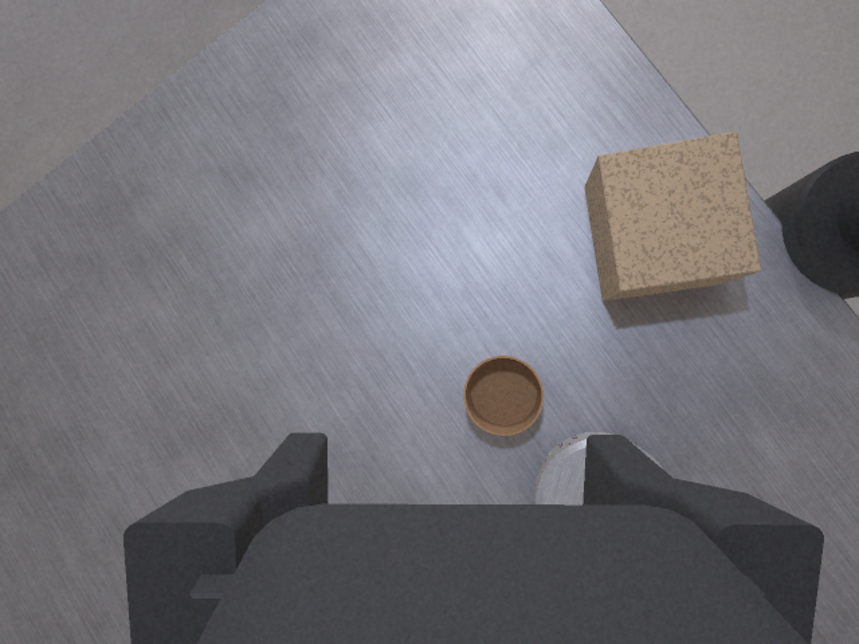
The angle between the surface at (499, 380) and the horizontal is 0 deg.
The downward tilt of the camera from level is 82 deg.
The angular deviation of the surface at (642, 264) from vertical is 90 deg.
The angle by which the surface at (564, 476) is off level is 0 deg.
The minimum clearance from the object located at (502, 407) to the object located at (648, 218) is 6.6cm.
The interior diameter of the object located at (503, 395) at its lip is 4.8cm.
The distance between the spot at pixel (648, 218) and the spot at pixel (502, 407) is 15.6cm.
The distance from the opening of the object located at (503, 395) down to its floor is 2.9cm.
